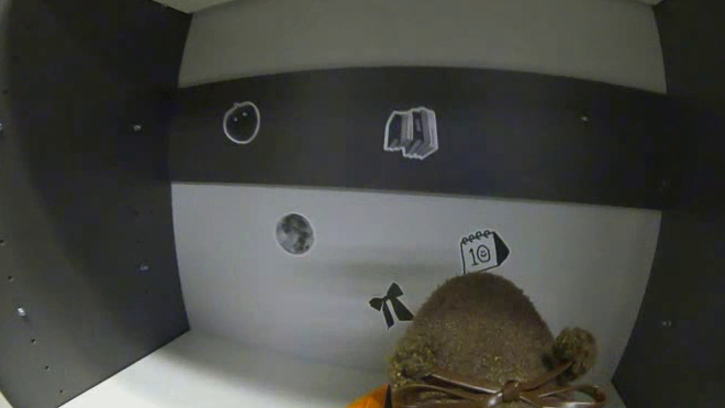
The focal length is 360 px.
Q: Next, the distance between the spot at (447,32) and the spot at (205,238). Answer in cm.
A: 33.0 cm
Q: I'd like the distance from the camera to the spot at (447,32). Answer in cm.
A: 26.8 cm
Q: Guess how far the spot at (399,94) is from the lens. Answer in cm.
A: 28.4 cm
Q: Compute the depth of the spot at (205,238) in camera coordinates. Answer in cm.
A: 35.2 cm
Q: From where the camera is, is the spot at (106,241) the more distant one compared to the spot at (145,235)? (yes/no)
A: No
